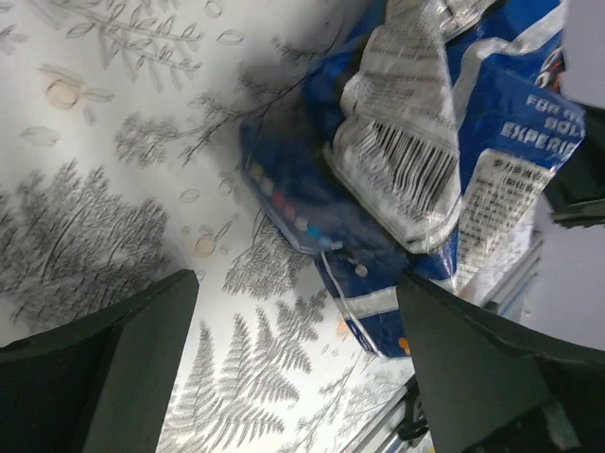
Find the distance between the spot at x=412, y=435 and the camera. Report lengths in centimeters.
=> The camera is 34.0 centimeters from the spot at x=412, y=435.
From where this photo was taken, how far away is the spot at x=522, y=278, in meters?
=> 0.546 meters from the camera.
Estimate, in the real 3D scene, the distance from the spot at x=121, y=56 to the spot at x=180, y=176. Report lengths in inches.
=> Just about 1.7 inches.
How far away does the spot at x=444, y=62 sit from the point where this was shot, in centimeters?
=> It's 13.0 centimeters away.
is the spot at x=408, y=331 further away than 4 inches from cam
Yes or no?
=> Yes
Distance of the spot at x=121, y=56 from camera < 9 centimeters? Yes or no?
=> No
